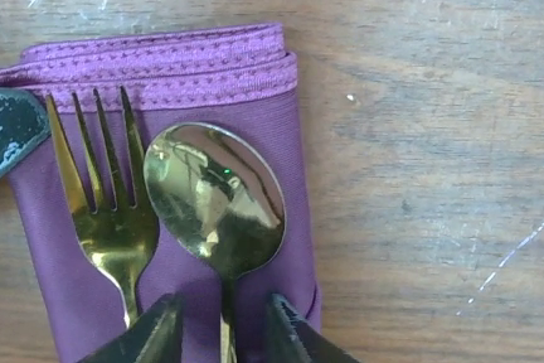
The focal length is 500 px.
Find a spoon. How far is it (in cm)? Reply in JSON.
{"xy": [214, 193], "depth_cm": 12.7}
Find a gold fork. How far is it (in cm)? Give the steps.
Pixel: (117, 231)
Edge pixels: (70, 214), (148, 199)
Size in pixels = √((148 − 70)² + (214 − 199)²) = 79 px
True size ≈ 2.2 cm
Depth = focal length × true size ÷ size in pixels = 500 × 2.2 ÷ 79 = 13.9 cm
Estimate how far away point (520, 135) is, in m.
0.133
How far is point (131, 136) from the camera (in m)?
0.126
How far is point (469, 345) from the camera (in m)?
0.157
